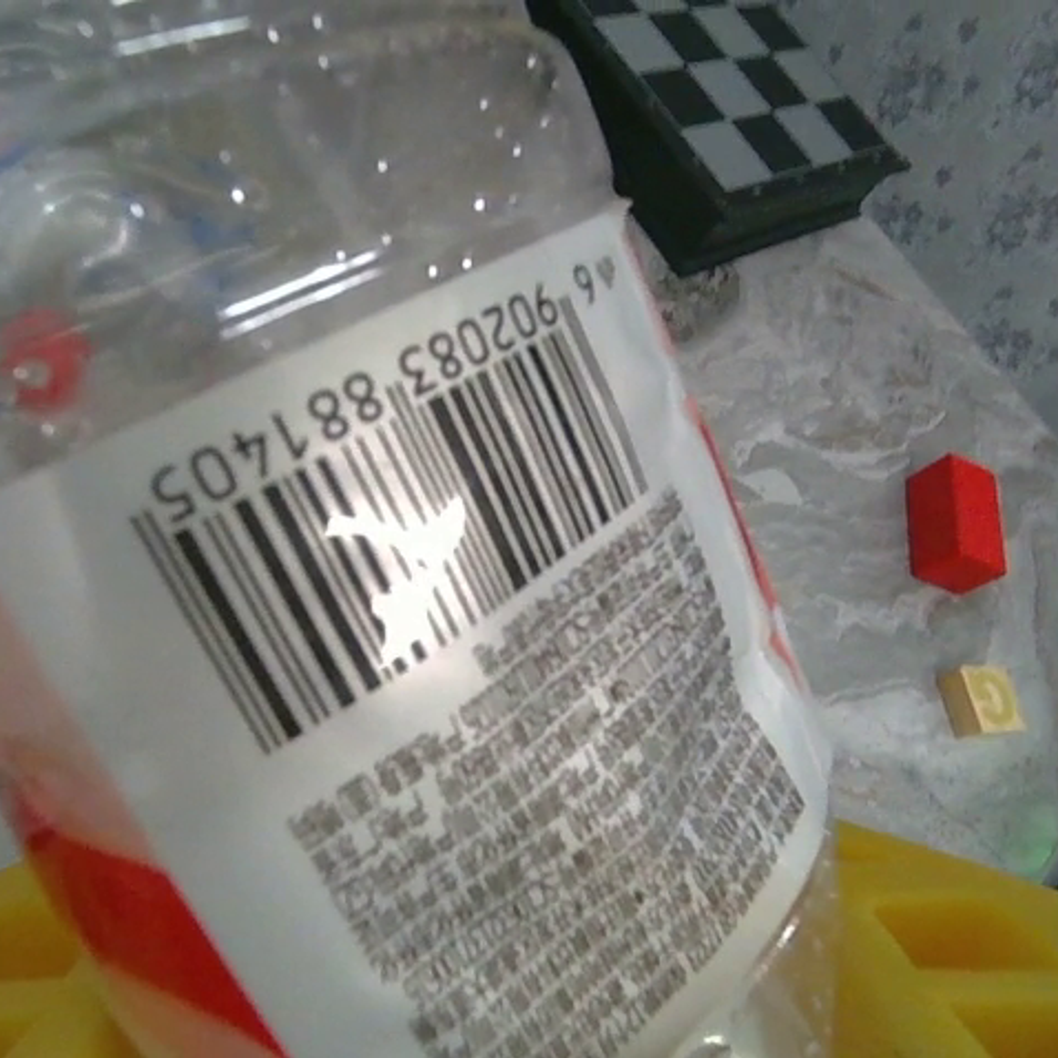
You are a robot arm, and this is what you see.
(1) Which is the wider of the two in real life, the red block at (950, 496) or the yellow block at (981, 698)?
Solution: the red block
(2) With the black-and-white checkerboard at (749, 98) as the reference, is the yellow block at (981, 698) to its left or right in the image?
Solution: right
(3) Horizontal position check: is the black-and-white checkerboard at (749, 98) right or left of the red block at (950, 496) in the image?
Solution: left
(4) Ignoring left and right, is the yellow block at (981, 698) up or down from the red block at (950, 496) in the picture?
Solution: down
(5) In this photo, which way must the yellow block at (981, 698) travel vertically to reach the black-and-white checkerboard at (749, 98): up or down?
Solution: up
